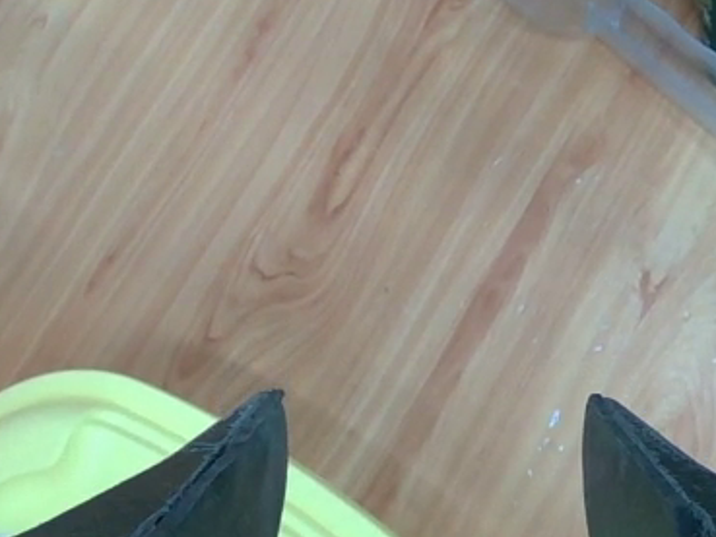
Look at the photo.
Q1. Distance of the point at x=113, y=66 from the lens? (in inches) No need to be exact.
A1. 18 inches

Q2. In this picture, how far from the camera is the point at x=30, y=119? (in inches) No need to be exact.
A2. 18 inches

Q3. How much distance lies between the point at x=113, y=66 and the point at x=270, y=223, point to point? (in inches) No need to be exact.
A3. 5 inches

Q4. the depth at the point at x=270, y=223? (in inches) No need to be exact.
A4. 17 inches

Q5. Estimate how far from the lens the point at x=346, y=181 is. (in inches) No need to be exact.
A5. 17 inches

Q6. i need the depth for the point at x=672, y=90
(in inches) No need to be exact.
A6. 16 inches

